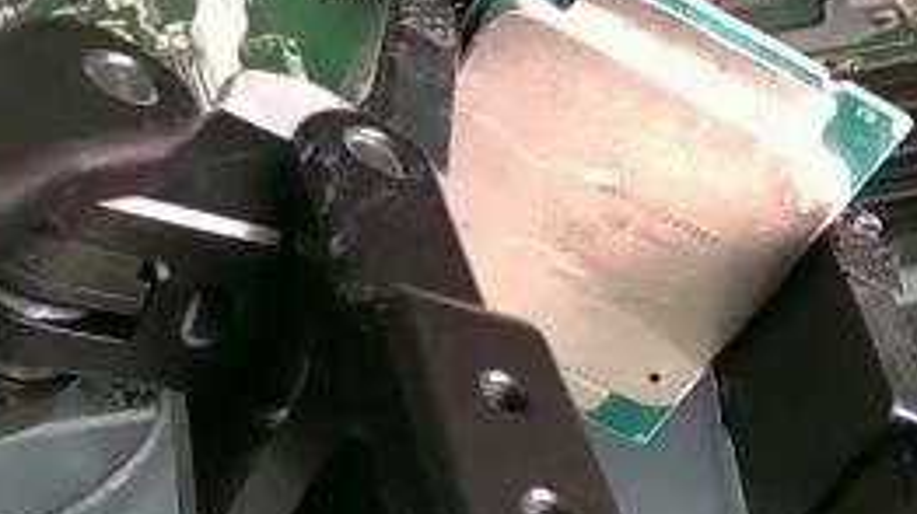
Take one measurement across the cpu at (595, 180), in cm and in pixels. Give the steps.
True size: about 4.0 cm
Endpoints: (457, 102), (776, 283)
Size in the image = sqrt((776 - 457)^2 + (283 - 102)^2) = 367 px
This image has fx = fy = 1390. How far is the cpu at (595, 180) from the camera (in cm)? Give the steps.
Distance = focal length * true size / size in the image = 1390 * 4.0 / 367 = 15.1 cm
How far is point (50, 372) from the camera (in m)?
0.10
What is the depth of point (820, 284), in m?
0.14
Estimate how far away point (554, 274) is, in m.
0.15
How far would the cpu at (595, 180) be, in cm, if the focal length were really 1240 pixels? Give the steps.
Distance = focal length * true size / size in the image = 1240 * 4.0 / 367 = 13.5 cm
